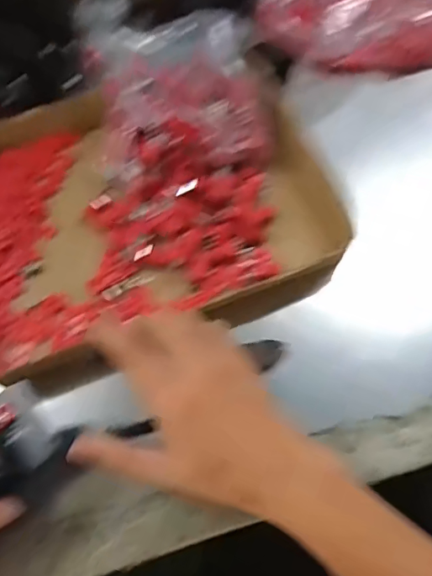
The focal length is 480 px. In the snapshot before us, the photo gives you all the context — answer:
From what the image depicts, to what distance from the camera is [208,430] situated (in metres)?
0.26

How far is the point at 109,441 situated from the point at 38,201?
0.24m

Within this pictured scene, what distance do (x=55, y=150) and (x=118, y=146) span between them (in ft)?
0.24

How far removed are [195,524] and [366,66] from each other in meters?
0.47

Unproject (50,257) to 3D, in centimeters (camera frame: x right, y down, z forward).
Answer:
(-14.0, -2.5, 39.8)

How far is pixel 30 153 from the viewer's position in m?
0.44

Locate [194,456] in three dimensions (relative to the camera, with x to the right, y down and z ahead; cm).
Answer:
(-1.2, 9.2, 25.6)

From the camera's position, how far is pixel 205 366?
0.877ft

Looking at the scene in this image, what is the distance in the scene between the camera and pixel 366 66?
0.51 m

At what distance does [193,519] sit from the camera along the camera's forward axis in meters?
0.32

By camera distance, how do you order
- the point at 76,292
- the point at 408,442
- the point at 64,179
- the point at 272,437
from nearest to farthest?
the point at 272,437, the point at 408,442, the point at 76,292, the point at 64,179

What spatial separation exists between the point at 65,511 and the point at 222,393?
5.81 inches

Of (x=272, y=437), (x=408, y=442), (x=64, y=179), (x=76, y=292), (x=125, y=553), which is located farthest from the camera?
(x=64, y=179)

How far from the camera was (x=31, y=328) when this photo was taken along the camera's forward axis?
0.36m

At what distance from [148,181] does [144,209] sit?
0.081ft

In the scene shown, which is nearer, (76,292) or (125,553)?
(125,553)

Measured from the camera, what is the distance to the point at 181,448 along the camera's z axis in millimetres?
256

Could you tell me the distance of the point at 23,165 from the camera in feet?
1.43

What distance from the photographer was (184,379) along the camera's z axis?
261mm

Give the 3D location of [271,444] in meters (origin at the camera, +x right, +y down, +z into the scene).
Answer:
(0.031, 0.088, 0.264)

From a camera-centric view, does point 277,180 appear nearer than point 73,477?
No

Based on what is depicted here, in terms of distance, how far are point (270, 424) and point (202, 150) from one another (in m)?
0.24
